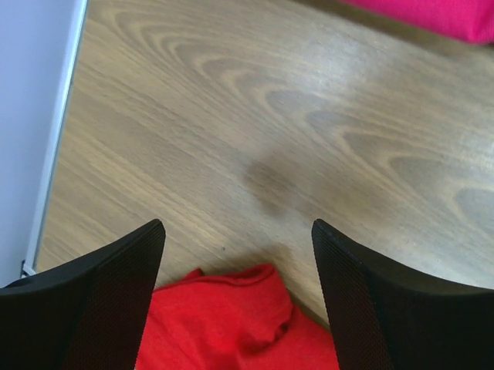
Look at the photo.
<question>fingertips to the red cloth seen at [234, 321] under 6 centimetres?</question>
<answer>No.</answer>
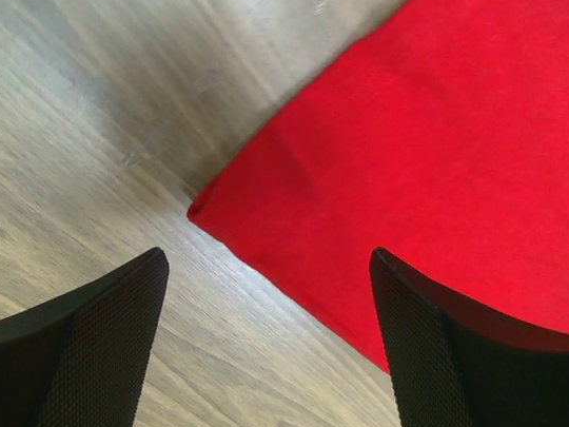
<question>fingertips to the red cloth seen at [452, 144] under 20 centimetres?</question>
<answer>Yes.</answer>
